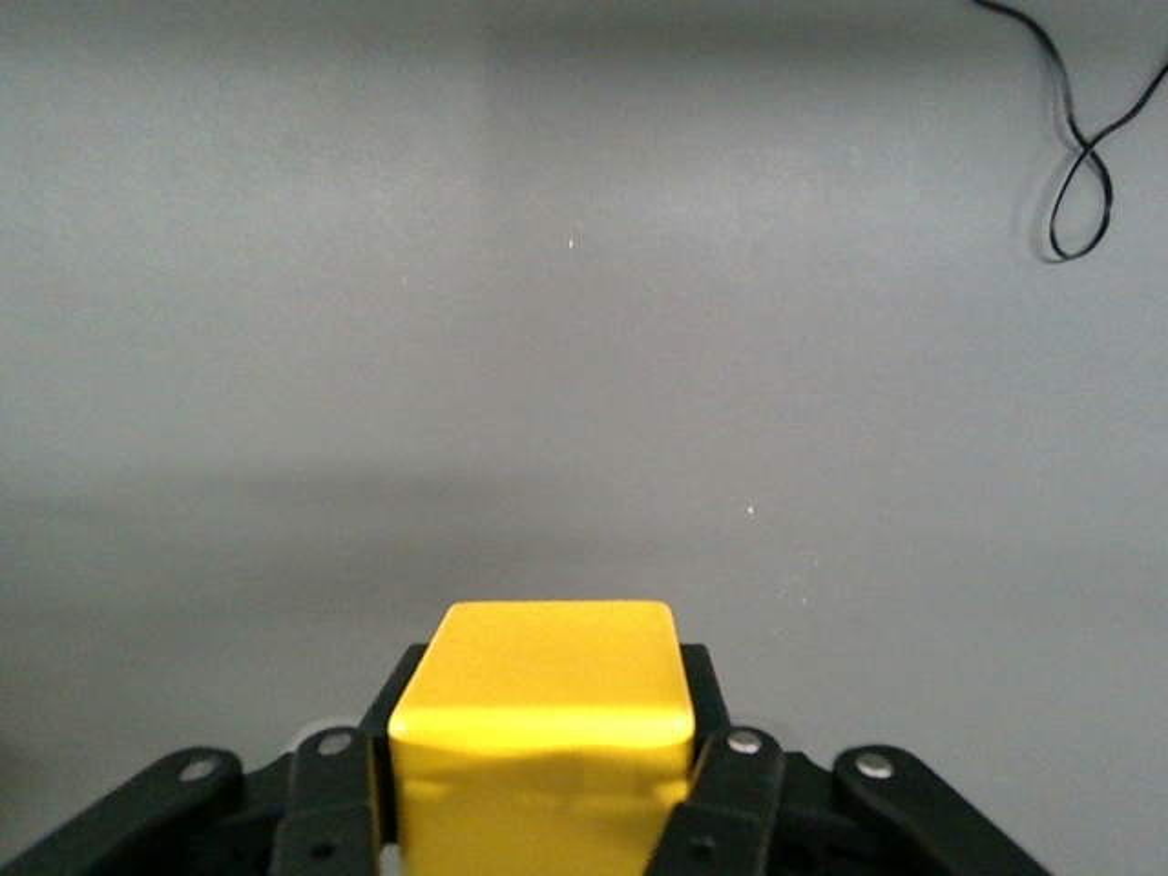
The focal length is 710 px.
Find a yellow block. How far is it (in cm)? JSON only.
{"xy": [541, 721], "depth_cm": 11.1}
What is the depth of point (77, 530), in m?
0.55
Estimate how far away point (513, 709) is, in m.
0.11
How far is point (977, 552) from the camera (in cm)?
53.0
